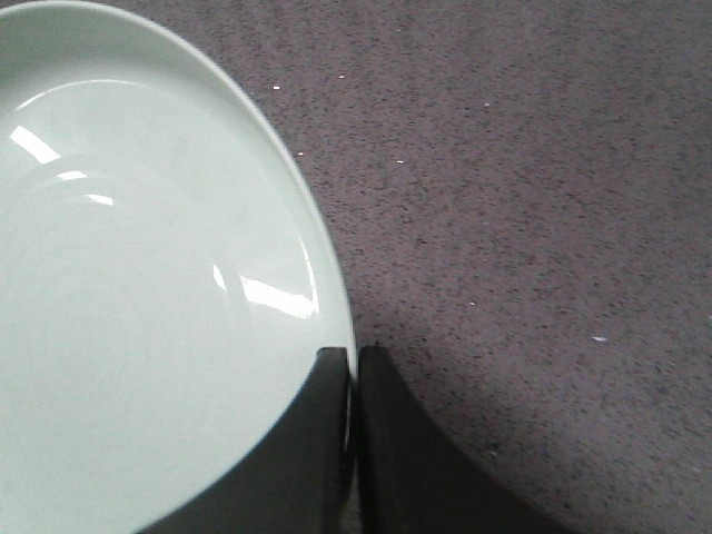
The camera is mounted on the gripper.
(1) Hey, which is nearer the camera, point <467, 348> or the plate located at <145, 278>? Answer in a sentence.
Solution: The plate located at <145, 278> sits closer.
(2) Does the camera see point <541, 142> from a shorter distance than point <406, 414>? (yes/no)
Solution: no
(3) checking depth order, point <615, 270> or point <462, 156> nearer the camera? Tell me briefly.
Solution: Point <615, 270>, it seems.
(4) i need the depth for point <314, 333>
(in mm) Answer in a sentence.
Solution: Its depth is about 149mm.
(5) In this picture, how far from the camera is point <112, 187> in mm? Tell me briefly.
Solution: 165mm or so.
